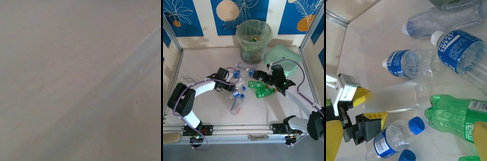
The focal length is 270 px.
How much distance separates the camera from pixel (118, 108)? The depth is 12.5 cm.
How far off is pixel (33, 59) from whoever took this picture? The camera is 13.2 cm from pixel (33, 59).
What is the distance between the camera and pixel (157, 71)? About 12.3 cm.
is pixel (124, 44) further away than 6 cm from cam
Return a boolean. True
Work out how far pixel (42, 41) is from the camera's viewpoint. Roughly 13.2 cm.
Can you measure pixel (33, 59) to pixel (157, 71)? Around 5.9 cm.
